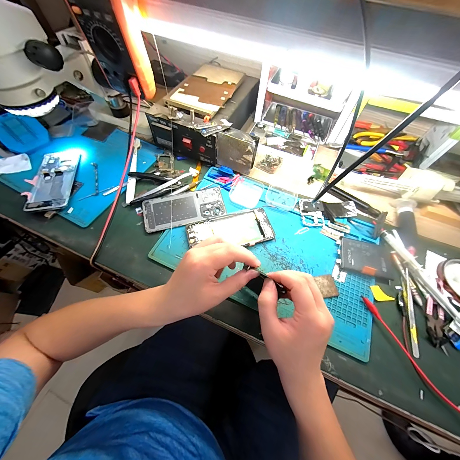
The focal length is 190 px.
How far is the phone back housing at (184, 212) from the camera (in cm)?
39.1
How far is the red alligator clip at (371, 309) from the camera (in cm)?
31.4
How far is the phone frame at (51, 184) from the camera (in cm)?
41.2
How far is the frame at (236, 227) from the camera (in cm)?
36.9
